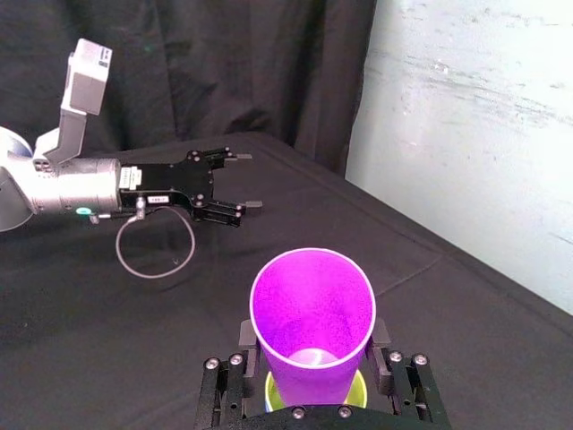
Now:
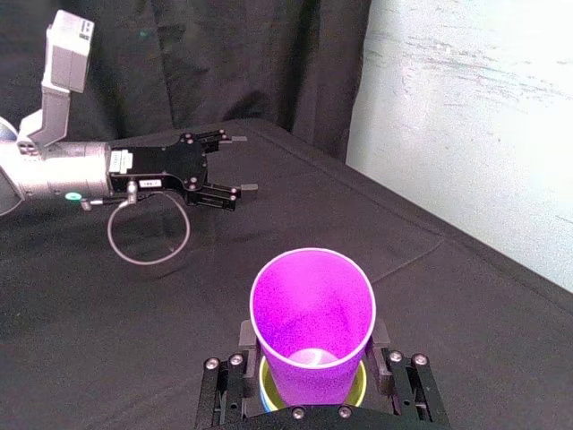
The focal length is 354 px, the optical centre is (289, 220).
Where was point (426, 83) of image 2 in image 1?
[425, 102]
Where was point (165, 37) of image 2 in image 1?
[171, 53]
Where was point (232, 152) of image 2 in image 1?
[237, 169]
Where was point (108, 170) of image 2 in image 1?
[118, 186]
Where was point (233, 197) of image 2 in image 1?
[238, 214]
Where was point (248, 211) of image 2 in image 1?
[252, 227]
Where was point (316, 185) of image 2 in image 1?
[317, 200]
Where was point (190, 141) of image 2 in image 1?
[196, 158]
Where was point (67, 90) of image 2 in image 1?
[84, 113]
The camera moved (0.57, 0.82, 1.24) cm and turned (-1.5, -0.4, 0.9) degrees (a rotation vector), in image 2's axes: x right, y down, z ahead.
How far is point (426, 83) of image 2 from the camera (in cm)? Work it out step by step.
Same point in image 1: (425, 102)
Lens distortion: small
With the camera's turn undone = (425, 102) rotated by (1.5, 0.4, -0.9) degrees = (427, 89)
Disparity in y = 89 - 83 = 6 px, too small to triangulate
Estimated depth ≈ 78.1 cm
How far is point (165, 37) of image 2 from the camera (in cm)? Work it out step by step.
Same point in image 1: (171, 53)
Lens distortion: small
With the camera's turn undone = (171, 53) rotated by (1.5, 0.4, -0.9) degrees = (170, 44)
Disparity in y = 44 - 37 = 7 px, too small to triangulate
Estimated depth ≈ 72.3 cm
